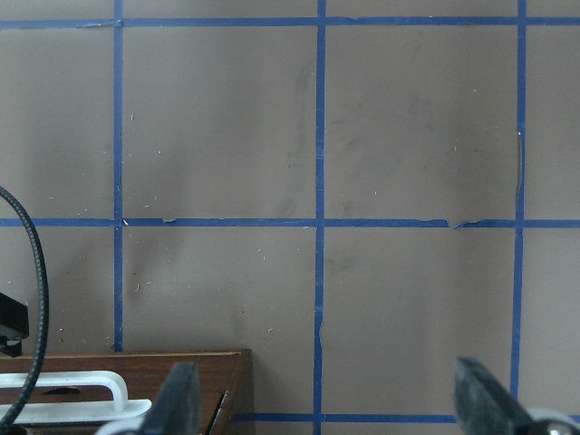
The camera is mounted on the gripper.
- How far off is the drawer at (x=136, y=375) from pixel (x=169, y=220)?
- 17.8 cm
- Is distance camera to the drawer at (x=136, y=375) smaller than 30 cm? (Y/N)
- N
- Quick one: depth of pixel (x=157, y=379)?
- 45.4 cm
